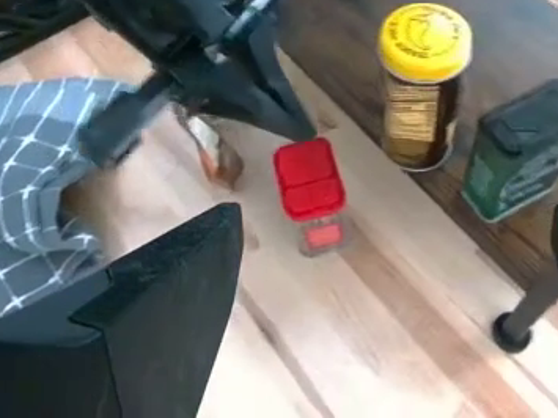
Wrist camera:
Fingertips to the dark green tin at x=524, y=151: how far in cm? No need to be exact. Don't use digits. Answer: seventeen centimetres
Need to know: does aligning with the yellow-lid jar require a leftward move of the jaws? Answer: nope
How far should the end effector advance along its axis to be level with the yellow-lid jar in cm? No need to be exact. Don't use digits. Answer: eighteen centimetres
